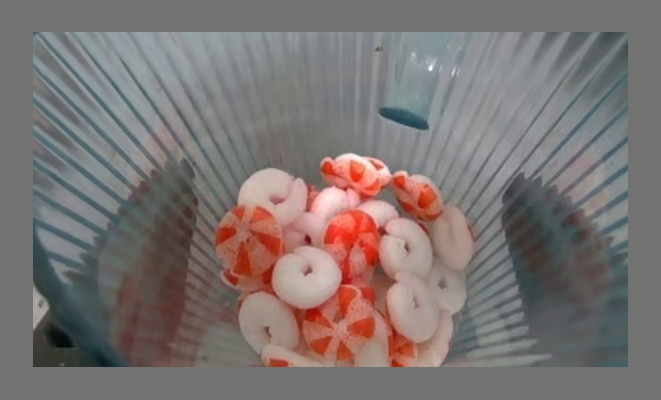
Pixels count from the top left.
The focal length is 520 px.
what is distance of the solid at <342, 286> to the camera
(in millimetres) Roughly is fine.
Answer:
approximately 120 mm
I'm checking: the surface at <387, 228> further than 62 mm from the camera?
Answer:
yes
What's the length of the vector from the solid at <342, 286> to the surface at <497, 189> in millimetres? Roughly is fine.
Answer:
approximately 46 mm
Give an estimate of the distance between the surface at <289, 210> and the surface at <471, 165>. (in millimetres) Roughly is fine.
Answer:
approximately 49 mm
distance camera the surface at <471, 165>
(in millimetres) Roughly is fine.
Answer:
approximately 138 mm
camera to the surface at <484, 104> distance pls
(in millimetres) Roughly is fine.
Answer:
approximately 131 mm
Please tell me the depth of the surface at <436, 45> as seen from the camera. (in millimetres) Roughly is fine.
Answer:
approximately 131 mm
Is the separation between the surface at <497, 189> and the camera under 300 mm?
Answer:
yes
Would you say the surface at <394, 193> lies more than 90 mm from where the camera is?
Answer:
yes
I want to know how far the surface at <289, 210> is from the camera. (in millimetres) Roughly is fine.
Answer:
approximately 128 mm
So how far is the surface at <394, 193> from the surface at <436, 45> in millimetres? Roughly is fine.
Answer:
approximately 38 mm
